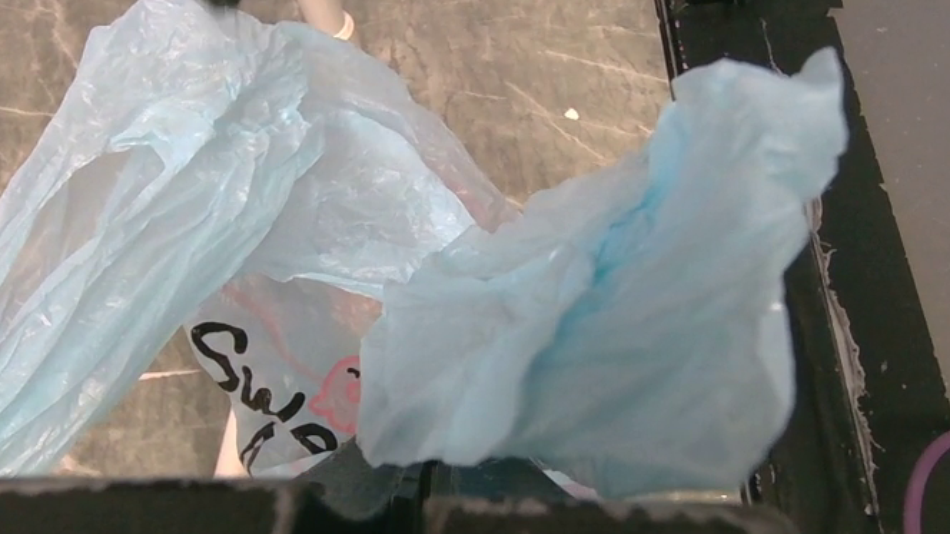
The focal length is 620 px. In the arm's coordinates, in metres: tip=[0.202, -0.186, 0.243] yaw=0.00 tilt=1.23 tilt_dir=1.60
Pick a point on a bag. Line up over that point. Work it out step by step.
Bag: at (584, 347)
Going straight down, the gripper lands at: (502, 467)
Gap right in the image ≈ 0.029 m
Gap up in the image ≈ -0.005 m, after correcting for the viewing angle (in raw pixels, the point is above the landing spot)
Image right, in the arm's axes = (cos(yaw), sin(yaw)) = (cos(0.00), sin(0.00)) = (1.000, 0.000)
Image up, in the arm's axes = (-sin(yaw), cos(yaw)) = (0.000, 1.000)
Move = gap right × image right + gap up × image up = 0.029 × (1.000, 0.000) + (-0.005) × (0.000, 1.000) = (0.029, -0.005) m
Goal = tip + move = (0.202, -0.186) + (0.029, -0.005) = (0.231, -0.191) m
Distance to move = √(0.029² + (-0.005)²) = 0.029 m
Lined up before moving (within 0.02 m)? 0.029 ≥ 0.02, so no
